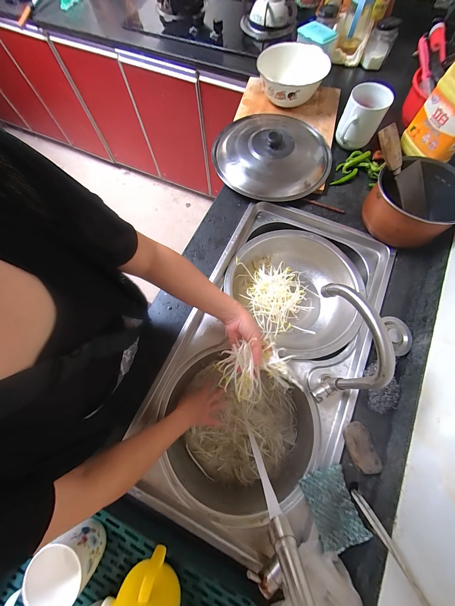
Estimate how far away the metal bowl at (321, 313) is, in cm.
62.6
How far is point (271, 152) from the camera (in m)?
0.62
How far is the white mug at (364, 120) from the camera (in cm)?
63.8
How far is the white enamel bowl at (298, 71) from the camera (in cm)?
73.3
